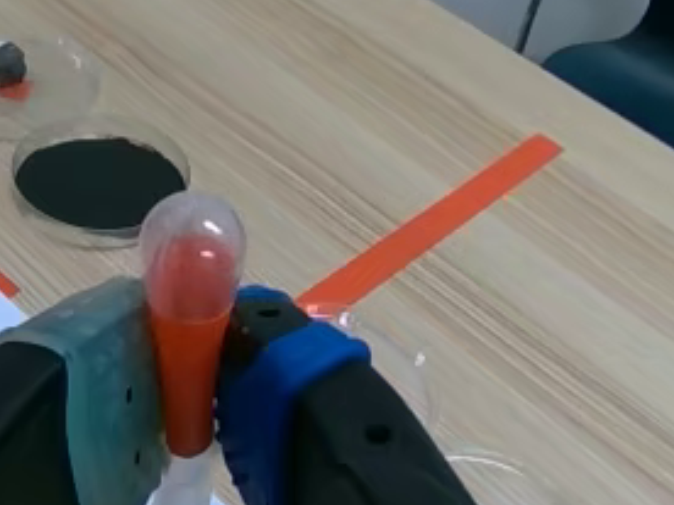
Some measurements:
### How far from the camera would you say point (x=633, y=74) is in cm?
122.2 cm

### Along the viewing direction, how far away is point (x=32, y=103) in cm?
52.3 cm

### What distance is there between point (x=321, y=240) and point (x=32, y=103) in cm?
17.9 cm

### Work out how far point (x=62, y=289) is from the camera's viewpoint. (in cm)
43.8 cm

